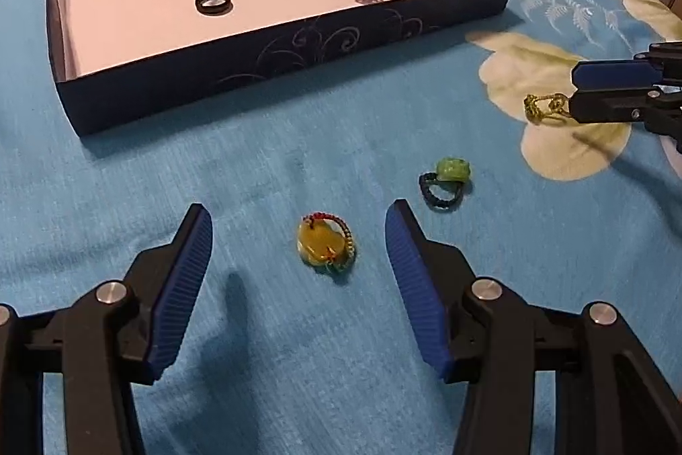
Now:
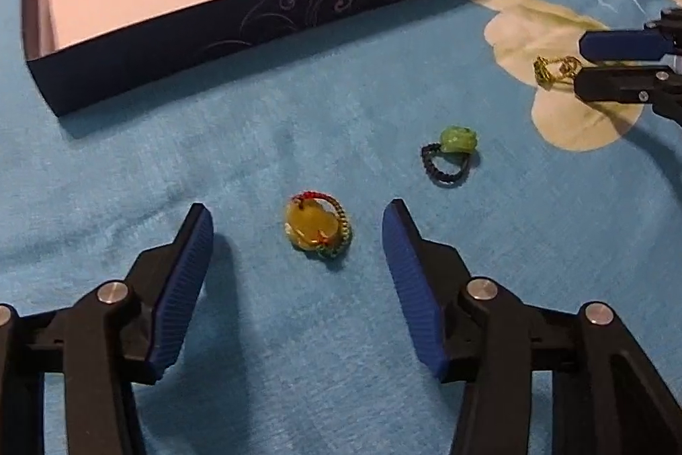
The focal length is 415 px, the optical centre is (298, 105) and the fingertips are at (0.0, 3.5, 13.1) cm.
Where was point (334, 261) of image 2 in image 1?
[341, 275]
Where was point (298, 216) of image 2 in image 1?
[308, 234]
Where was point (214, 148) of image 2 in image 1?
[230, 172]
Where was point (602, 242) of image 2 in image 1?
[585, 262]
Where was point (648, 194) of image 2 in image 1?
[630, 219]
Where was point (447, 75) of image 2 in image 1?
[444, 111]
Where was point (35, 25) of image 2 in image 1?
[61, 50]
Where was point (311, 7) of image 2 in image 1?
[320, 45]
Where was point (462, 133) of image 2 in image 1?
[457, 163]
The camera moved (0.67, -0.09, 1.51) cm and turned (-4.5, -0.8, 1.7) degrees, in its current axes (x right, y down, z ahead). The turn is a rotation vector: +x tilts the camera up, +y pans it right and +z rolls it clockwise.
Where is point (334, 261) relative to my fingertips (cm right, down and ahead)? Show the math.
In image 1: (341, 275)
Lens distortion: too large to triangulate
Depth ≈ 12.5 cm
Right of the camera ≈ 1.2 cm
Down from the camera ≈ 4.9 cm
From the fingertips = (right, down, depth) - fingertips = (1.2, 4.9, 12.5) - (0.0, 3.5, 13.1) = (1.2, 1.4, -0.6) cm
Between the fingers? maybe
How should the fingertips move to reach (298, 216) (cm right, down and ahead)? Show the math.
In image 1: (308, 234)
Lens distortion: small
With the camera's turn undone = (308, 234) rotated by (4.5, 0.8, -1.7) degrees = (317, 199)
Parallax in x = 317 - 298 = 19 px
Pixels from centre = 317 - 298 = 19 px
Depth = (focal length · move right - pixels from centre · move ahead) / parallax = (415 · 0.67 - 19 · 1.51) / 19 = (278.05 - 28.69) / 19 = 249.36 / 19 = 13.1 cm
Right of the camera = (x - centre x) · depth / focal length = (298 - 298) · 13.1 / 415 = 0.0 cm
Down from the camera = (y - centre y) · depth / focal length = (216 - 105) · 13.1 / 415 = 3.5 cm
From the fingertips = (right, down, depth) - fingertips = (0.0, 3.5, 13.1) - (0.0, 3.5, 13.1) = (0.0, 0.0, 0.0) cm
Between the fingers? yes
